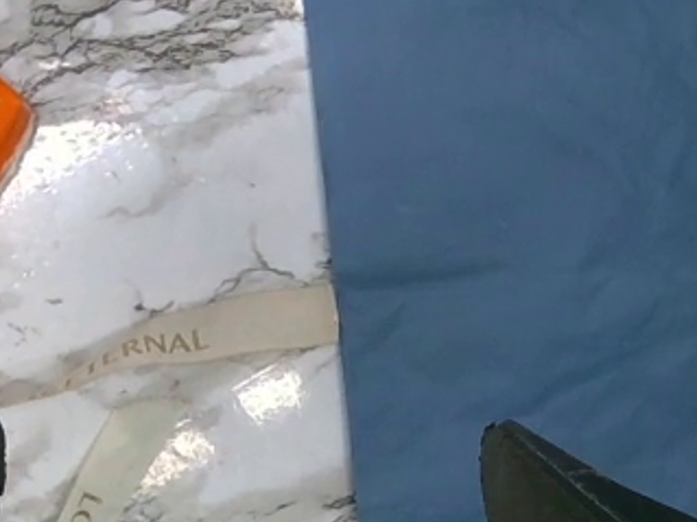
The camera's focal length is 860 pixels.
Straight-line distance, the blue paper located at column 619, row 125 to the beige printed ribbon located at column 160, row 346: 21.6 centimetres.
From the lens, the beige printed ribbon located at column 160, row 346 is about 33.8 centimetres away.
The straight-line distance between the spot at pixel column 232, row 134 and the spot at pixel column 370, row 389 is 12.1 centimetres.
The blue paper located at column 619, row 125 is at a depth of 38.2 centimetres.
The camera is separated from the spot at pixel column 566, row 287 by 38.4 centimetres.
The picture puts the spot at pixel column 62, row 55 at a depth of 32.3 centimetres.
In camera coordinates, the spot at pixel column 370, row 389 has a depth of 36.5 centimetres.
